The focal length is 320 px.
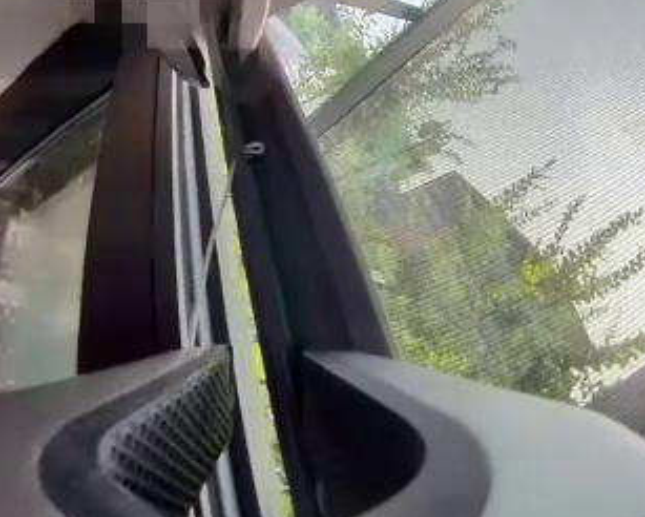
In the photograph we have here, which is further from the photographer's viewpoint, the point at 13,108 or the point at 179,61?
the point at 13,108

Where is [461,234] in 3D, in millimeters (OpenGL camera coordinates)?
(192, 29, -436)

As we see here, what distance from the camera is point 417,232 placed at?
475 mm

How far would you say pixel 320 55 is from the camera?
0.481 meters

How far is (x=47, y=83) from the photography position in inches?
13.35

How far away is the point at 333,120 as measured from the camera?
58.5 centimetres

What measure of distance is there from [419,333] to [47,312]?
0.723m

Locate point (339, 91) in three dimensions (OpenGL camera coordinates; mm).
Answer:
(40, 314, -554)

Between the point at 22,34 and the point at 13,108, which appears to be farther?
the point at 13,108

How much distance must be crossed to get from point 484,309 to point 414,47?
0.432 m

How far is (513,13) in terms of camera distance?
1.252ft

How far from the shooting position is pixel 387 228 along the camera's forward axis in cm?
50.6

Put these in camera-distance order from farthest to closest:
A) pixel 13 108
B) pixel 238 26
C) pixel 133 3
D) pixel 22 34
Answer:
1. pixel 13 108
2. pixel 22 34
3. pixel 238 26
4. pixel 133 3

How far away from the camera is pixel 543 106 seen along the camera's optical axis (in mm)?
369

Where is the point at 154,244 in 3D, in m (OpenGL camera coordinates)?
(-0.081, 0.004, -0.141)

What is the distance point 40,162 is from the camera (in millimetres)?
469

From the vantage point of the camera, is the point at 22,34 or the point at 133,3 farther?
the point at 22,34

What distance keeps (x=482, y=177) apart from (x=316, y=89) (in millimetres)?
342

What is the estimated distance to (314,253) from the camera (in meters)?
0.120

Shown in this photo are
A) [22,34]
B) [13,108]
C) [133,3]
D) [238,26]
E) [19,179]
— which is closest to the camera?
[133,3]

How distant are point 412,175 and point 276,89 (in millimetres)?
395

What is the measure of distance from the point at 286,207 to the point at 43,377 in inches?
30.08

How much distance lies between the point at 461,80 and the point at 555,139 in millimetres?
171
